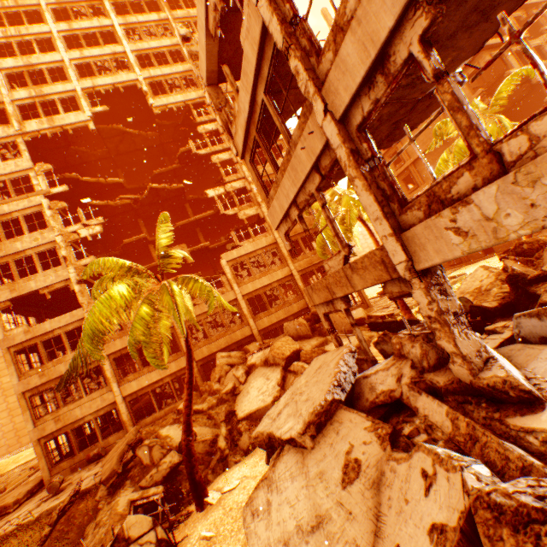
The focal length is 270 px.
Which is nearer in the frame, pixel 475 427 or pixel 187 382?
pixel 475 427

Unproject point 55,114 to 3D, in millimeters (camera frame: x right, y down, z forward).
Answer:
(-18988, -13840, 23875)

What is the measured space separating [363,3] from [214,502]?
1093 cm

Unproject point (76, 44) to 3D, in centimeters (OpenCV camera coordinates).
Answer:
(-1794, -2090, 2491)

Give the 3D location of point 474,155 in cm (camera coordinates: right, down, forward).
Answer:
(244, -144, 332)

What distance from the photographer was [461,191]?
3.59 m

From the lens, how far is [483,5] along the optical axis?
3992mm

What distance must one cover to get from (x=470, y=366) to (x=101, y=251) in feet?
109

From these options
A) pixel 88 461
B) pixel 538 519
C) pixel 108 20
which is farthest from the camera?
pixel 108 20

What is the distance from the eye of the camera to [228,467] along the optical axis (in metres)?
9.94

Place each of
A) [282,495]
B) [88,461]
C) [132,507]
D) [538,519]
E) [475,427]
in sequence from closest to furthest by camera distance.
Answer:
[538,519]
[475,427]
[282,495]
[132,507]
[88,461]

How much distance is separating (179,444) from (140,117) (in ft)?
98.3

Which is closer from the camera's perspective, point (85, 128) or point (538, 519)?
point (538, 519)

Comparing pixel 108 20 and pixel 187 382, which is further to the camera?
pixel 108 20

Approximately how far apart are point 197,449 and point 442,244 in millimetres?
11548

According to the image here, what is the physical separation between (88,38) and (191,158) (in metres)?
13.4

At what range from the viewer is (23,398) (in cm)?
1702

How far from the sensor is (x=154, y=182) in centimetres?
2881

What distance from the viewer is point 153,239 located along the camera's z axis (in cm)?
2727

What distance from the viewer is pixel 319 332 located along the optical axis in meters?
17.6

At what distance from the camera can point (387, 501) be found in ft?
12.4

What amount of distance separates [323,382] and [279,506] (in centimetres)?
253

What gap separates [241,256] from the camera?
73.1ft
